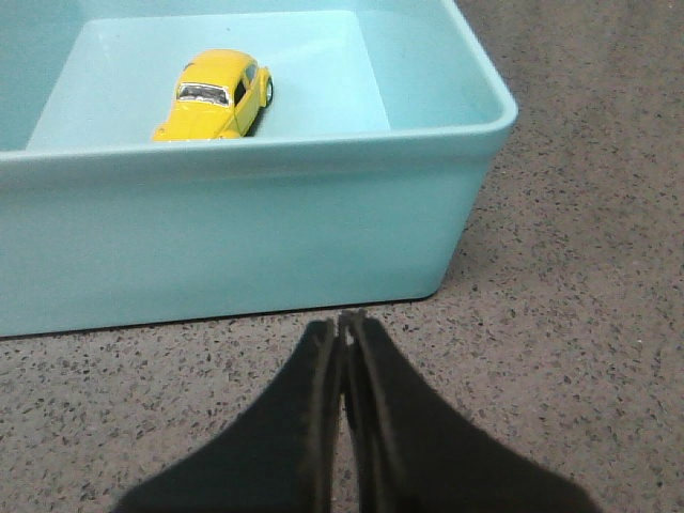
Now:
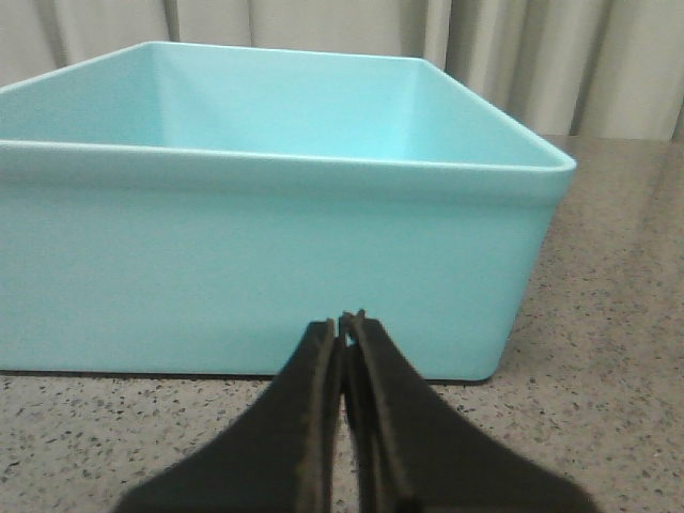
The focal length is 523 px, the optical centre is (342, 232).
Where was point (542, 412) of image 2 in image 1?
[481, 323]
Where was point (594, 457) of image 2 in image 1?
[523, 368]
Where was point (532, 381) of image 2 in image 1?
[475, 288]
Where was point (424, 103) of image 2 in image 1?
out of view
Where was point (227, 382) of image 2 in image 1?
[182, 325]
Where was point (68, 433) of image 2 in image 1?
[38, 400]
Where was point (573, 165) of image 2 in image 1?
[515, 115]
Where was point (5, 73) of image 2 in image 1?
out of view
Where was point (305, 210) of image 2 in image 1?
[225, 190]
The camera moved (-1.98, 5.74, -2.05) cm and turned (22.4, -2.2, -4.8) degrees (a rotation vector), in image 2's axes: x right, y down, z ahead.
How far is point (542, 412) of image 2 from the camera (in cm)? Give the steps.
Same point in image 1: (481, 323)
Lens distortion: small
Without the rotation = (481, 323) rotated by (-22.4, 2.2, 4.8) degrees = (510, 580)
Shift in y = 580 − 412 = 168 px
Pixels from centre = 580 − 232 = 348 px
Depth = (focal length × move down − pixels from centre × move ahead) / shift = (523 × 5.74 − 348 × (-2.05)) / 168 = (3002.02 − (-713.4)) / 168 = 3715.42 / 168 = 22.1 cm
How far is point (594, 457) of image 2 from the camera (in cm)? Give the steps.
Same point in image 1: (523, 368)
Lens distortion: small
Without the rotation = (523, 368) rotated by (-22.4, 2.2, 4.8) degrees = (564, 652)
Shift in y = 652 − 457 = 195 px
Pixels from centre = 652 − 232 = 420 px
Depth = (focal length × move down − pixels from centre × move ahead) / shift = (523 × 5.74 − 420 × (-2.05)) / 195 = (3002.02 − (-861)) / 195 = 3863.02 / 195 = 19.8 cm
